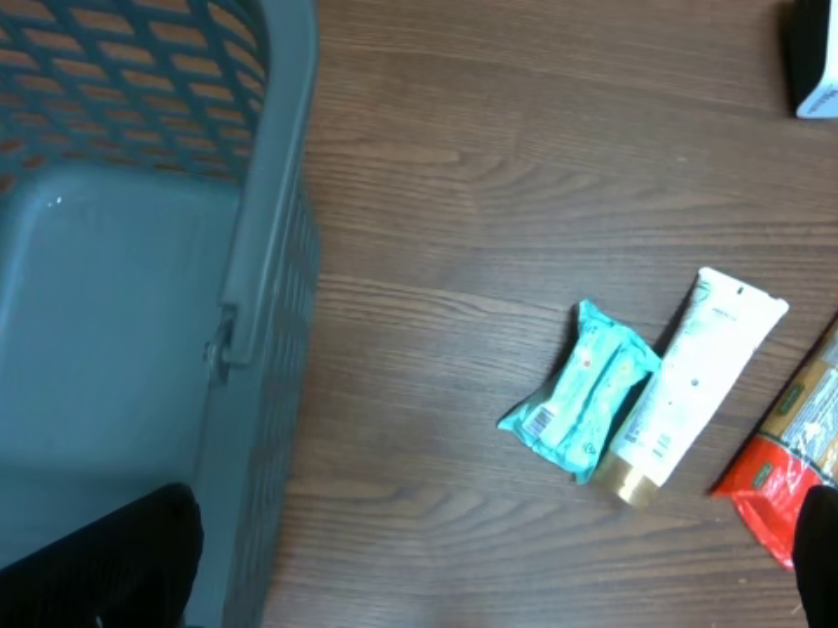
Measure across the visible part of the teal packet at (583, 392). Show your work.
True size ≈ 12.2 cm
Opposite edges: (541, 455), (628, 328)
Size in pixels = √((628 − 541)² + (455 − 328)²) = 154 px
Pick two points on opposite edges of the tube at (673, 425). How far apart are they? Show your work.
True size ≈ 20.3 cm
Opposite edges: (633, 504), (745, 285)
Size in pixels = √((745 − 633)² + (504 − 285)²) = 246 px
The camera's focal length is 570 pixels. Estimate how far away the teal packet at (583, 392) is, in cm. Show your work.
Depth = focal length × true size / size in pixels = 570 × 12.2 / 154 = 45.2 cm
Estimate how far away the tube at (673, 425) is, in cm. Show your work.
Depth = focal length × true size / size in pixels = 570 × 20.3 / 246 = 47.0 cm
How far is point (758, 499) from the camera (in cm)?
44.9
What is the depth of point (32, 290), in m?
0.438
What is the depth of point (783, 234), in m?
0.513
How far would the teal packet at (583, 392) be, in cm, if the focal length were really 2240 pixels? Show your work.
Depth = focal length × true size / size in pixels = 2240 × 12.2 / 154 = 177.5 cm
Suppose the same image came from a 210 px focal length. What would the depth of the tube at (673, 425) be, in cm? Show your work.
Depth = focal length × true size / size in pixels = 210 × 20.3 / 246 = 17.3 cm
